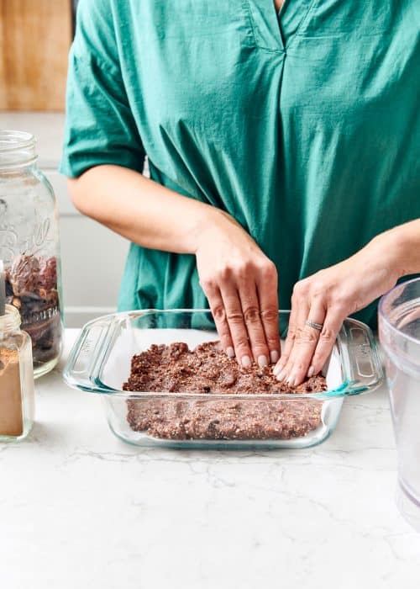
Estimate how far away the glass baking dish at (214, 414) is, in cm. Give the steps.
Edge pixels: (63, 374), (380, 384)
Physical size ≈ 35.8 cm
Size in pixels = √((380 − 63)² + (384 − 374)²) = 317 px
Focal length ≈ 750 px
Depth = focal length × physical size / size in pixels = 750 × 35.8 / 317 = 84.7 cm
